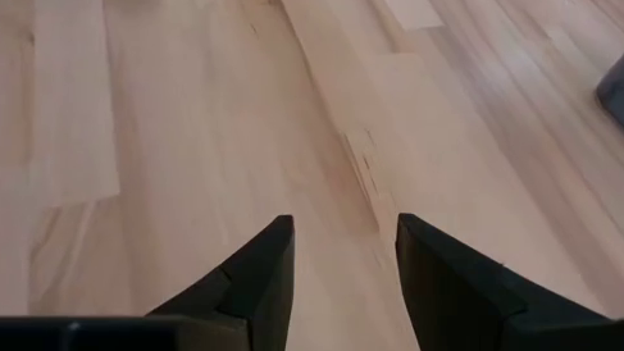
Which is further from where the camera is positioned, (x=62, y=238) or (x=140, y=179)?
(x=140, y=179)

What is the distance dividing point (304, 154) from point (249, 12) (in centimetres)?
14.0

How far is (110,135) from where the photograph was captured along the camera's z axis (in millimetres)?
254

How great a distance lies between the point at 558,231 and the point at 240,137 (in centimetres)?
21.3

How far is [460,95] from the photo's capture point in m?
0.316

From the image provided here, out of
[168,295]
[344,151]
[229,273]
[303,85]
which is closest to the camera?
[229,273]

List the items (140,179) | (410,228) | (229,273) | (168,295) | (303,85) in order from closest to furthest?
1. (229,273)
2. (410,228)
3. (168,295)
4. (140,179)
5. (303,85)

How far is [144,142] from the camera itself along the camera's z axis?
254mm

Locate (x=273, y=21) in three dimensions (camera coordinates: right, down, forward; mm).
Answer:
(-31, -124, 328)

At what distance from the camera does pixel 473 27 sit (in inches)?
14.27

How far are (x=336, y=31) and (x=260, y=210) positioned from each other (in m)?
0.171

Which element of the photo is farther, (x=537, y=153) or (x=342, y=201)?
(x=537, y=153)

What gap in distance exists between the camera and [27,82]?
26.4 centimetres

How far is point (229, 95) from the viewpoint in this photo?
0.927ft

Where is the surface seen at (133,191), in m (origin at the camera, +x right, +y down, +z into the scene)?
(-0.102, 0.009, 0.237)

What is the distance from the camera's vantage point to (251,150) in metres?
0.263

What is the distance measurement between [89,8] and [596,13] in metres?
0.463

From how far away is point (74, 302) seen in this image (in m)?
0.204

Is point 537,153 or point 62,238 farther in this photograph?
point 537,153

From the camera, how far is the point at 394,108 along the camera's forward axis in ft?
0.984

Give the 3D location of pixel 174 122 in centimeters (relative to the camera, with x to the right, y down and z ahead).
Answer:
(-8.8, -3.4, 26.5)

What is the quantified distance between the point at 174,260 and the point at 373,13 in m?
0.257
